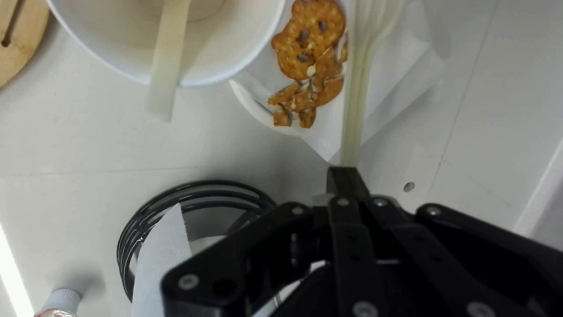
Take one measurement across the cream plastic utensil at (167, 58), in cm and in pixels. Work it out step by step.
Physical size ≈ 1.2 cm
Edges: (153, 56), (181, 61)
Apparent size = sqrt((181 - 153)^2 + (61 - 56)^2) = 28 px
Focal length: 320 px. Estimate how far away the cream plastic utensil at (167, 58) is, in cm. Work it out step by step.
Distance from the camera = focal length * physical size / apparent size = 320 * 1.2 / 28 = 13.7 cm
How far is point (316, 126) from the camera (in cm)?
26.9
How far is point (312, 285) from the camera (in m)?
0.085
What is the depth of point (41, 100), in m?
0.227
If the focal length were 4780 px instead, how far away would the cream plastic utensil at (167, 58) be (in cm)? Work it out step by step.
Distance from the camera = focal length * physical size / apparent size = 4780 * 1.2 / 28 = 204.9 cm
